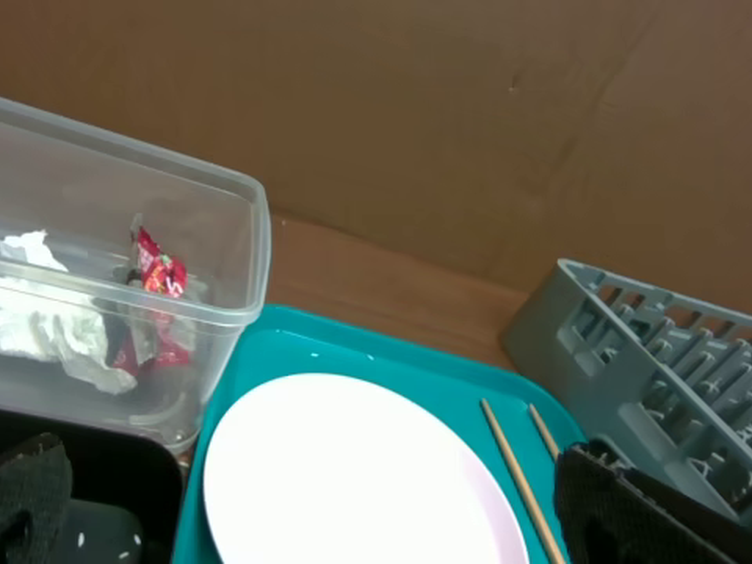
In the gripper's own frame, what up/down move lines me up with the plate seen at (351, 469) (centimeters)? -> down by 16.5cm
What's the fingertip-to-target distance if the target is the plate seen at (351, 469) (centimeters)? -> approximately 22.9cm
